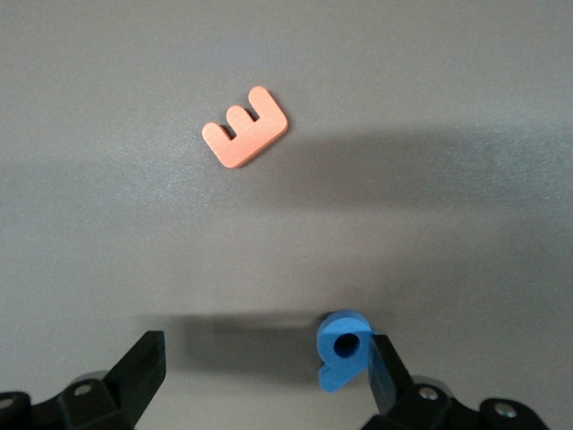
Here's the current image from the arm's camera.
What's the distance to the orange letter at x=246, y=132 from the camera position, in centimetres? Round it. 14 centimetres.
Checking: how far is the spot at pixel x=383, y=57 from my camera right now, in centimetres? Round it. 14 centimetres.
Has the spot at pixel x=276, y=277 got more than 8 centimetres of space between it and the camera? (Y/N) Y.
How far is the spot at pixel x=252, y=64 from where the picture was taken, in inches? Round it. 6 inches.
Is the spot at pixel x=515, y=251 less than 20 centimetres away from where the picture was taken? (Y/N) Y.
